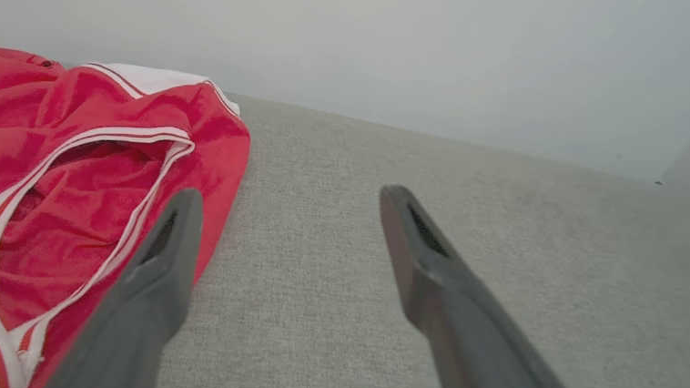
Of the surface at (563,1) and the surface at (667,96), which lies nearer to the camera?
the surface at (563,1)
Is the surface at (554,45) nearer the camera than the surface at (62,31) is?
no
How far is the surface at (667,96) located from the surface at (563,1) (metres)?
0.253 m
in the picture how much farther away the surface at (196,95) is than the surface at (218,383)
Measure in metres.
0.084 m
